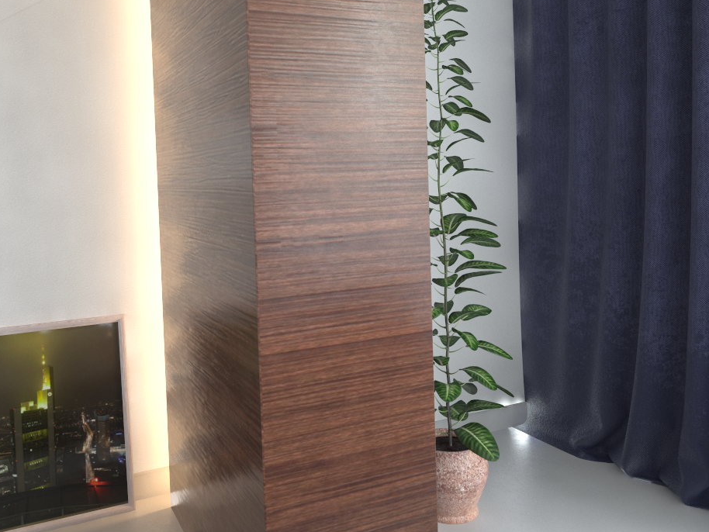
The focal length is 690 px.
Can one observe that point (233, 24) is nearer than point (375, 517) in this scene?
Yes

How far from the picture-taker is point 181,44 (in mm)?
1959

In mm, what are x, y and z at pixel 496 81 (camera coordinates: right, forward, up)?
(640, 3032, 827)

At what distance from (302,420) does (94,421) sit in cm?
121

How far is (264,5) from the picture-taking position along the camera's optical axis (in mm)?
1447

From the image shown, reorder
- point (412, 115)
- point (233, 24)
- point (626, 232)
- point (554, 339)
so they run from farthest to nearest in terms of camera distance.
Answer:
point (554, 339) → point (626, 232) → point (412, 115) → point (233, 24)

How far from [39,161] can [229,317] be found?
110 centimetres

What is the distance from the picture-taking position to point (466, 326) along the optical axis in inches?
122

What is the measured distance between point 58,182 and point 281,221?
1.23 meters

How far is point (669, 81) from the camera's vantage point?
2.38 metres

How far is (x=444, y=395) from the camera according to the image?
2.21 meters

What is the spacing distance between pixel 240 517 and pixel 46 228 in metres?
1.25

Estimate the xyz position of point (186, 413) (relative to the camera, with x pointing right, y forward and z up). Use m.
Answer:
(-0.53, 2.22, -0.47)

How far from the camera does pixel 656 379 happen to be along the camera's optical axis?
2.57m

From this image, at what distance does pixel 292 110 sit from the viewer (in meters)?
1.50

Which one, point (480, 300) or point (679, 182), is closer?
point (679, 182)

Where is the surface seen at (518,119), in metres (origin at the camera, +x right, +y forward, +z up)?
(0.75, 3.09, 0.66)

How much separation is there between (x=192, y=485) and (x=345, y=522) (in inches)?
28.6

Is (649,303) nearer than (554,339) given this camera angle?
Yes

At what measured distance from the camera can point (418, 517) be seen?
5.81 ft

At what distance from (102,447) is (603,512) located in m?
1.76

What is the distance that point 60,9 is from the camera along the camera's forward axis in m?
2.30

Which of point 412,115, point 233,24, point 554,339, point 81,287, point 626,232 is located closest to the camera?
point 233,24
